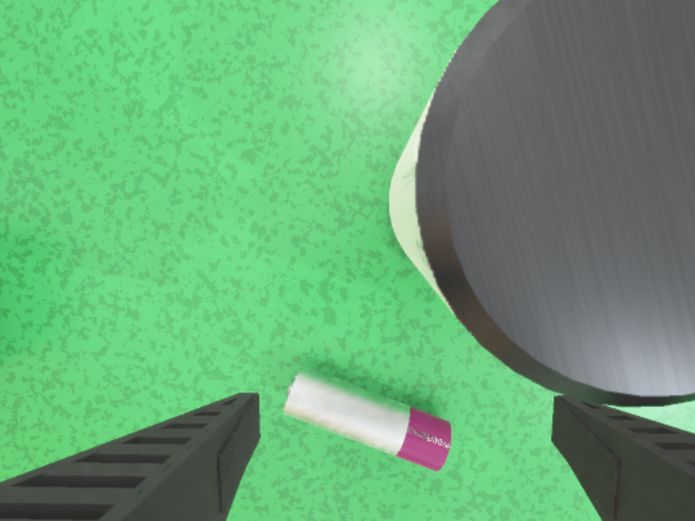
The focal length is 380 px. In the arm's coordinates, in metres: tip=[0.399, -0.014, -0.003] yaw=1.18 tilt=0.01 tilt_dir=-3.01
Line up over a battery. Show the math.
Battery: at (369, 418)
Where the gripper would land: (393, 341)
Offset right in the picture ~ -0.011 m
Offset up in the picture ~ -0.026 m
Picture right, in the arm's axes = (cos(yaw), sin(yaw)) = (cos(1.18), sin(1.18)) = (0.381, 0.925)
Picture up, in the arm's axes = (-sin(yaw), cos(yaw)) = (-0.925, 0.381)
Move = offset right * picture right + offset up * picture up = -0.011 * (0.381, 0.925) + (-0.026) * (-0.925, 0.381) = (0.020, -0.020) m
New position = tip + move = (0.399, -0.014) + (0.020, -0.020) = (0.419, -0.034) m
Distance to move = sqrt(0.020**2 + (-0.020)**2) = 0.028 m
Already lined up (within 0.02 m)? 0.028 >= 0.02, so no
